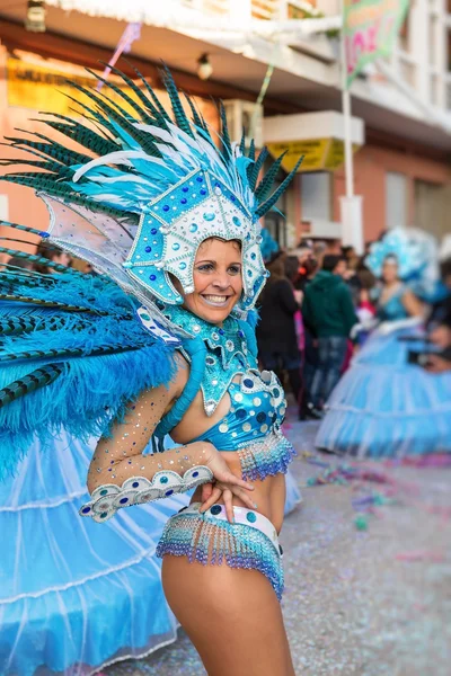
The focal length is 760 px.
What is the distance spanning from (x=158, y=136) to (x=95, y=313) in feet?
1.57

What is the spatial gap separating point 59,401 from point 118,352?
0.63 ft

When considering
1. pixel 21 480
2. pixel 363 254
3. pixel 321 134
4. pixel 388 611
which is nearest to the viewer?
pixel 388 611

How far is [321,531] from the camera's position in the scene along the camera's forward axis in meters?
4.37

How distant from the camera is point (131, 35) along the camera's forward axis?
19.9ft

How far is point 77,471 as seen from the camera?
116 inches

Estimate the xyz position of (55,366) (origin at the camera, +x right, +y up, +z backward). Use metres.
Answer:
(-0.37, -0.06, -1.66)

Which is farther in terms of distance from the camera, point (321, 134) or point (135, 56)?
point (321, 134)

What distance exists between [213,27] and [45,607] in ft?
18.2

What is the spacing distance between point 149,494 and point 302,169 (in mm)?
8935

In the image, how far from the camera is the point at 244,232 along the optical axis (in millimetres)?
1946

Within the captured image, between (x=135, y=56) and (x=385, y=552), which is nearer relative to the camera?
(x=385, y=552)

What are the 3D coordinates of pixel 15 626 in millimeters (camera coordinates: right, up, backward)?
(-695, -956, -2523)

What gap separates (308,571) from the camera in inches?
150

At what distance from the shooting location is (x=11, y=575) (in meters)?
2.63

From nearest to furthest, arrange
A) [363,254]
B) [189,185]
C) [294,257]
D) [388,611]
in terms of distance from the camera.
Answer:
[388,611], [363,254], [189,185], [294,257]

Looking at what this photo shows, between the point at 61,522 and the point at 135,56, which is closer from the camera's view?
the point at 61,522

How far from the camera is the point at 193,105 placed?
213 cm

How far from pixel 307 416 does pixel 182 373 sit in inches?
206

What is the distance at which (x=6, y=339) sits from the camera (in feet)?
5.48

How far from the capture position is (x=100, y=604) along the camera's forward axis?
2.68 meters

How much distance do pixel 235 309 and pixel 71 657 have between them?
1.41 m

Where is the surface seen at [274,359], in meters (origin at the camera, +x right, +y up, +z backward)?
(0.43, -0.19, -6.73)
